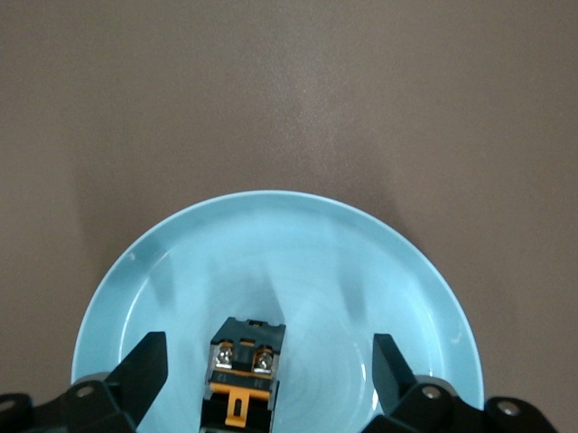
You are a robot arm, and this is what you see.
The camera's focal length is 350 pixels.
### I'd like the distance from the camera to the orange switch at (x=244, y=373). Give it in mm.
141

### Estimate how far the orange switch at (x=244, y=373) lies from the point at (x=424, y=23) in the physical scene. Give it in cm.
17.8

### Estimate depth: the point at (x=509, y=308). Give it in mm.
169

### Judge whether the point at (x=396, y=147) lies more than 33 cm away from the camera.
nope

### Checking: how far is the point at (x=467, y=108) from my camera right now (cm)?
16.6

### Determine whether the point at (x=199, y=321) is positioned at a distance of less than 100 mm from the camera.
nope

